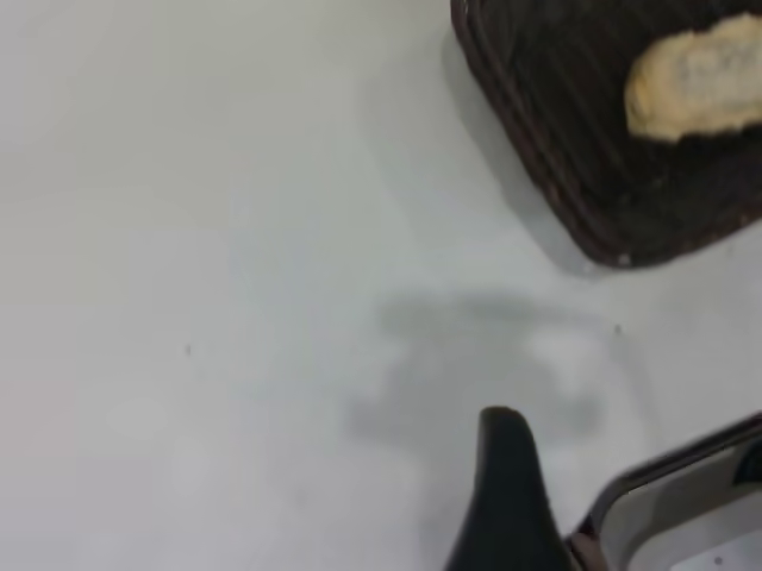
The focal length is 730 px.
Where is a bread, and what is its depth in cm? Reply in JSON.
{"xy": [697, 77], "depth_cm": 43.0}
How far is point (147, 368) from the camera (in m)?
0.534
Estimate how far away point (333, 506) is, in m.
0.515
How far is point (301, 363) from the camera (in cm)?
51.9
